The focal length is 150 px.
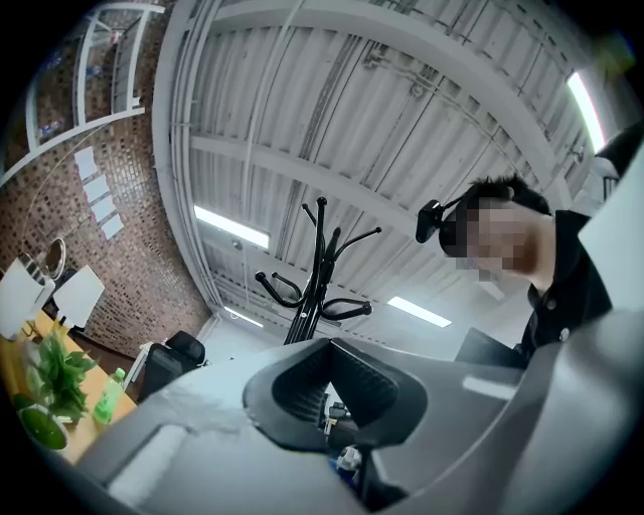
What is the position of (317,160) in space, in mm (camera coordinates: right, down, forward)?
(-134, -1137, 1495)

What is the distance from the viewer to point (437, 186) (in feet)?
4.471

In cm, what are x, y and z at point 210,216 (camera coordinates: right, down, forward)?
(-147.3, -56.9, 156.0)

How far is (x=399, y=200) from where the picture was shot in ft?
5.202

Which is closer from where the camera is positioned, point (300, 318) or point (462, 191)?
point (300, 318)

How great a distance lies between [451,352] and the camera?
7.297ft

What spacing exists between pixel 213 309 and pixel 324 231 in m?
4.394

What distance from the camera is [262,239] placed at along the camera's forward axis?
1.610 metres

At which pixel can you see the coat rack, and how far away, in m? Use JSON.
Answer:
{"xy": [317, 273], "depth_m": 0.348}

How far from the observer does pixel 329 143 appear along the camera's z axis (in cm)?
134.8

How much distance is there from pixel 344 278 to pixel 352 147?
76.70 inches

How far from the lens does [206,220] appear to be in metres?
1.609

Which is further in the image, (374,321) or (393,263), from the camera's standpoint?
(374,321)

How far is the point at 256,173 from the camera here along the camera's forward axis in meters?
1.705

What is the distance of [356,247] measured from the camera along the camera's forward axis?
2156 millimetres

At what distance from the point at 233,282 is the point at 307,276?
217.4cm

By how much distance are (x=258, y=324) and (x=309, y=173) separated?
3937 millimetres

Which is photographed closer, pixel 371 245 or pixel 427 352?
pixel 371 245
